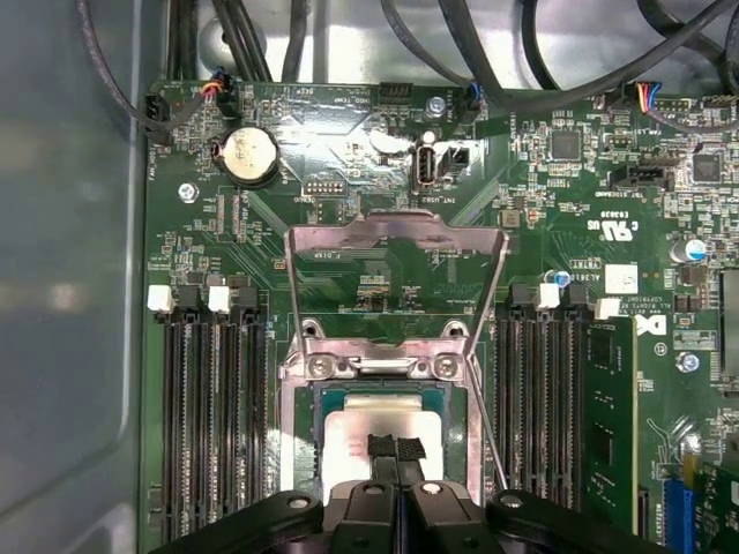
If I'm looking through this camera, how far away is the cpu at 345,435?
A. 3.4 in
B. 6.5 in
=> B
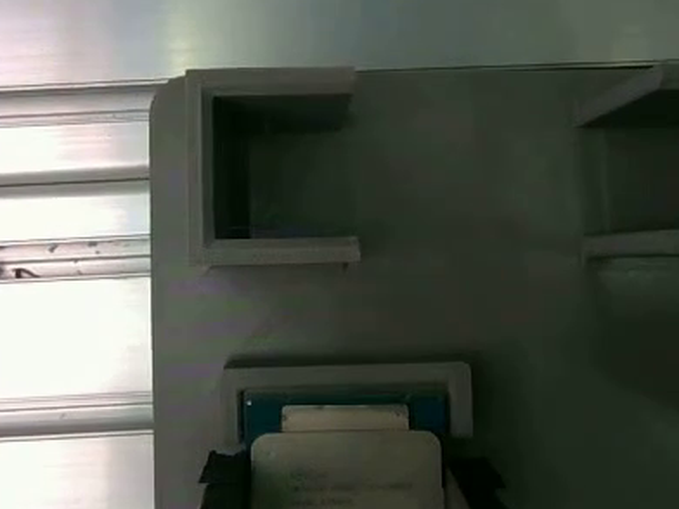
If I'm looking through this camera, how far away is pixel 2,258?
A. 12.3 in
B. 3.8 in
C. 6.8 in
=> C
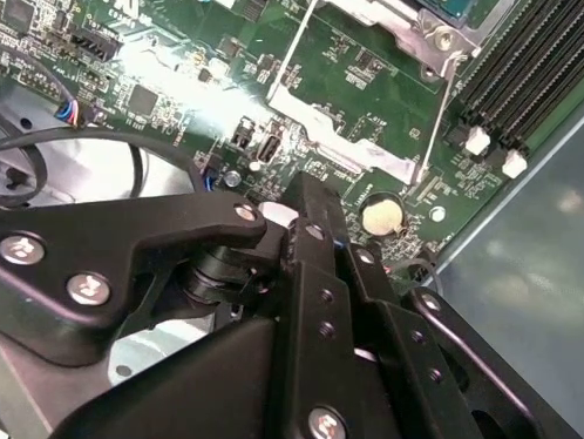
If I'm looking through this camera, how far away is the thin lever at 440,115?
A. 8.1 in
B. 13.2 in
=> A
